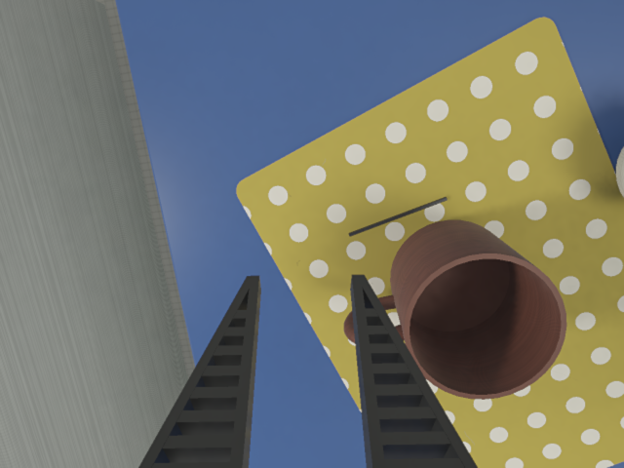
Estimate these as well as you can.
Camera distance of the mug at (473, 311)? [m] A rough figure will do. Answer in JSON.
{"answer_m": 0.34}

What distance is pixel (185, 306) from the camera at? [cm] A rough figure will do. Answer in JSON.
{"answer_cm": 36}

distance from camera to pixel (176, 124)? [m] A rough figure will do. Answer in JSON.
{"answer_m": 0.33}

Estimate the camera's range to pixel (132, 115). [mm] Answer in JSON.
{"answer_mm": 1036}

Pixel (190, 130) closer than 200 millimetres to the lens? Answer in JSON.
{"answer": false}

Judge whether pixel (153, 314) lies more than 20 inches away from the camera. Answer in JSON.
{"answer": true}

